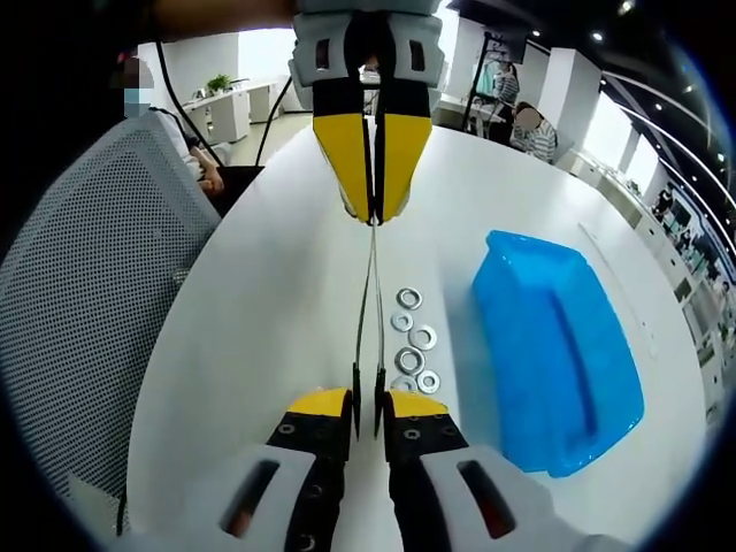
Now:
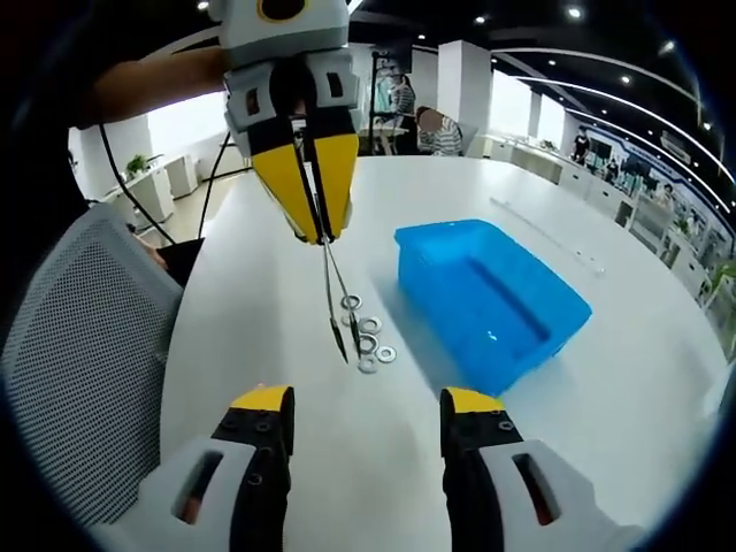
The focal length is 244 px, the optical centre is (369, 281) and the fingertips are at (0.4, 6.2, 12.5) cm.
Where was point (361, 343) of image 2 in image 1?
[404, 358]
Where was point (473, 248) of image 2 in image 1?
[558, 281]
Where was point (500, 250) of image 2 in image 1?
[586, 295]
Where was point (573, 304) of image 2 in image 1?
[631, 393]
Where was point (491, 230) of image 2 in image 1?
[584, 267]
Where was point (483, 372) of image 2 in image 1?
[525, 447]
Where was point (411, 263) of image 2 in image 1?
[493, 275]
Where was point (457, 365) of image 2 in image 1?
[500, 423]
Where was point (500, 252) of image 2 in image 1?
[584, 297]
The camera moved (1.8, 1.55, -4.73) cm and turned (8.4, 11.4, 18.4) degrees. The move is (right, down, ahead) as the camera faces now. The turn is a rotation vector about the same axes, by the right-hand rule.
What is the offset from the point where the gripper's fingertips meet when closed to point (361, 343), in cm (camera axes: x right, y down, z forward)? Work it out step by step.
Match in image 1: (404, 358)
Lens distortion: small
Corrected for the turn = (404, 358) rotated by (-8.4, -11.4, -18.4) degrees = (386, 389)
Shift in y = 389 − 343 = 46 px
Pixels from centre = 389 − 281 = 108 px
Depth = (focal length × move down − pixels from centre × move ahead) ÷ shift = (244 × 1.55 − 108 × (-4.73)) ÷ 46 = (378.2 − (-510.84)) ÷ 46 = 889.04 ÷ 46 = 19.3 cm
Right of the camera = (x − centre x) × depth ÷ focal length = (361 − 369) × 19.3 ÷ 244 = -0.6 cm
Down from the camera = (y − centre y) × depth ÷ focal length = (343 − 281) × 19.3 ÷ 244 = 4.9 cm
From the fingertips = (right, down, depth) − fingertips = (-0.6, 4.9, 19.3) − (0.4, 6.2, 12.5) = (-1.0, -1.3, 6.8) cm
Would closing now pinch that exact spot? no
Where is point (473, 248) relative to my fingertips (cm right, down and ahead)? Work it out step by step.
Match in image 1: (558, 281)
Lens distortion: too large to triangulate
Depth ≈ 27.2 cm
Right of the camera ≈ 12.4 cm
Down from the camera ≈ -3.9 cm
From the fingertips = (right, down, depth) − fingertips = (12.4, -3.9, 27.2) − (0.4, 6.2, 12.5) = (12.0, -10.1, 14.7) cm
Would closing now pinch that exact spot? no
